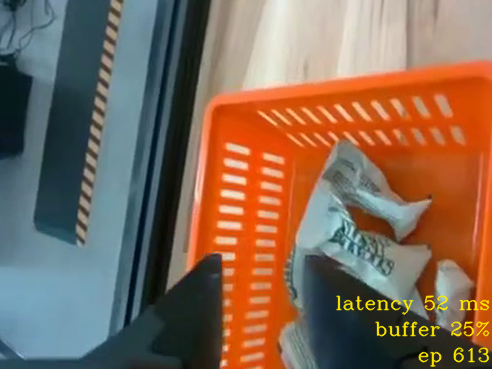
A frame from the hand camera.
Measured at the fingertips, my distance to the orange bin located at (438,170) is 10.1 centimeters.
